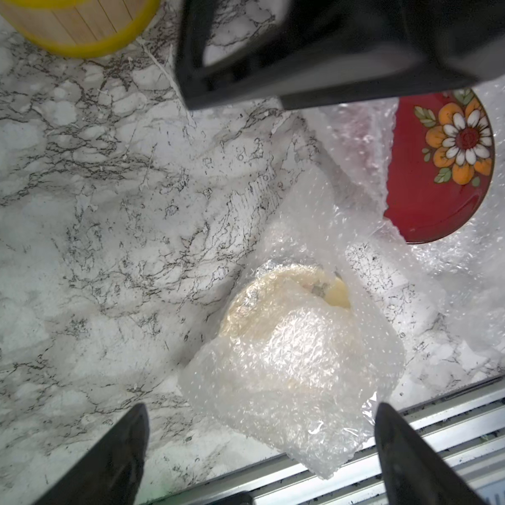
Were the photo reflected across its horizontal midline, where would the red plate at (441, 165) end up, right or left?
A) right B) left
A
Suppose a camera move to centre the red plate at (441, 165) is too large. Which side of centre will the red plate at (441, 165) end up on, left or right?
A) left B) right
A
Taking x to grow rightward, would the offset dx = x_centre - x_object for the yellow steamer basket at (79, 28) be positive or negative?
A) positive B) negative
A
